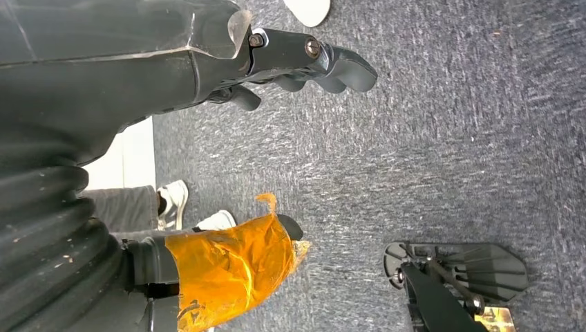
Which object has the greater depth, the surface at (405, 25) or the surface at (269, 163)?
the surface at (269, 163)
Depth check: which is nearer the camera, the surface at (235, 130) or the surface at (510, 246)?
the surface at (510, 246)
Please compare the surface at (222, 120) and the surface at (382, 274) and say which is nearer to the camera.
the surface at (382, 274)
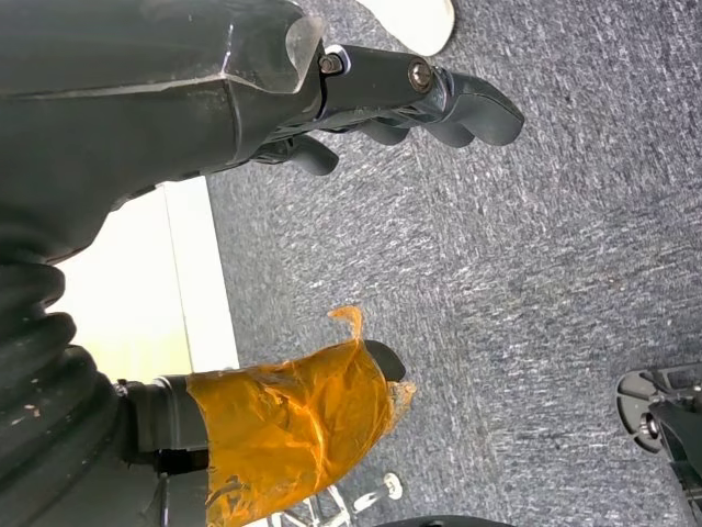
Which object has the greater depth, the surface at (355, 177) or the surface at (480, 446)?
the surface at (355, 177)
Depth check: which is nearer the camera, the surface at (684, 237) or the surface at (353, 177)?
the surface at (684, 237)
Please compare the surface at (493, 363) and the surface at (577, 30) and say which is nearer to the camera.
the surface at (577, 30)
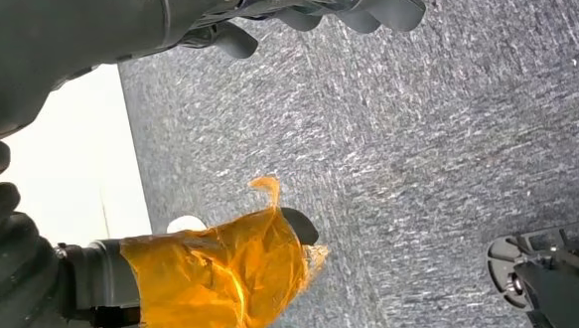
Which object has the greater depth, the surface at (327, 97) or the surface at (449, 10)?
the surface at (327, 97)
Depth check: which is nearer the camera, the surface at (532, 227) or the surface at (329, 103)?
the surface at (532, 227)
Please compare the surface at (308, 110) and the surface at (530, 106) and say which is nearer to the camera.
the surface at (530, 106)
